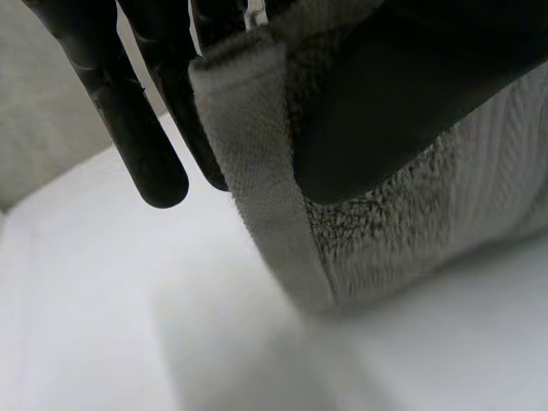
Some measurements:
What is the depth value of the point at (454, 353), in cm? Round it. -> I'd estimate 20 centimeters.
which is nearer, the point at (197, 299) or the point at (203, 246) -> Should be the point at (197, 299).
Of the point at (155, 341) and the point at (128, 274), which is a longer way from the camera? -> The point at (128, 274) is farther.
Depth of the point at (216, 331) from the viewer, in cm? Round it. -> Depth: 27 centimeters.
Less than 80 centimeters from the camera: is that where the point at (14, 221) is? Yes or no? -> yes
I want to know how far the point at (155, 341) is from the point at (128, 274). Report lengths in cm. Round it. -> Roughly 10 centimeters.
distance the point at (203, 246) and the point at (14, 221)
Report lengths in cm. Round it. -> I'd say 42 centimeters.
